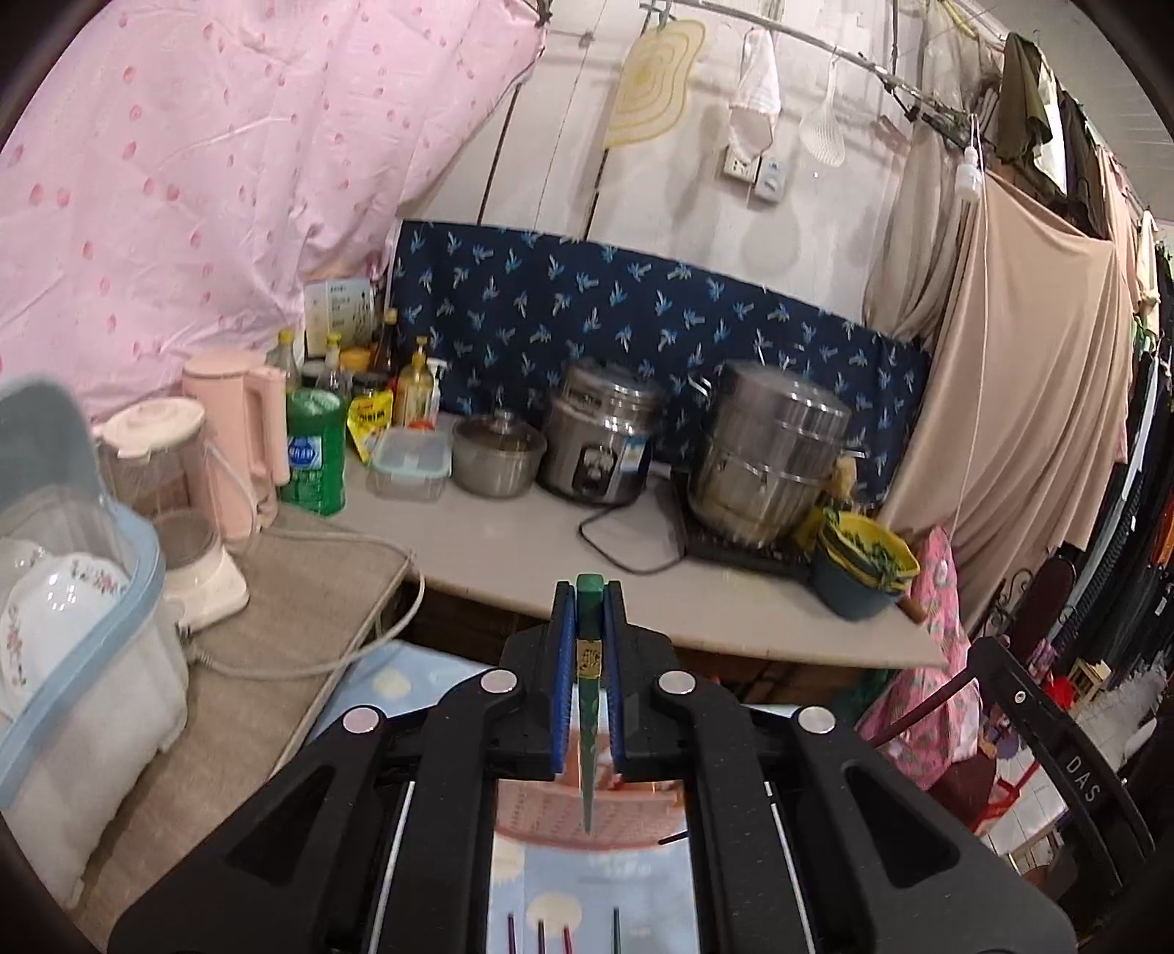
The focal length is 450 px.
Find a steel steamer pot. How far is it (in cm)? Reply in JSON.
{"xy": [771, 456], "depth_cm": 74.2}
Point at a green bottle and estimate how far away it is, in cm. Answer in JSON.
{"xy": [316, 452], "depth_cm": 58.7}
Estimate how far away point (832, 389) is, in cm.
104.9
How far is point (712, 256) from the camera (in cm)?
103.9
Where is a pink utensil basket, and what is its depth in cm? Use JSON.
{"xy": [571, 819], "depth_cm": 30.1}
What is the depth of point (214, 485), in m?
0.414
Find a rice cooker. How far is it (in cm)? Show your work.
Location: (599, 448)
Edges: (546, 421), (652, 448)
Size in pixels = √((652 − 546)² + (448 − 421)²) = 109 px
True size ≈ 21.6 cm
Depth = focal length × true size ÷ size in pixels = 450 × 21.6 ÷ 109 = 89.2 cm
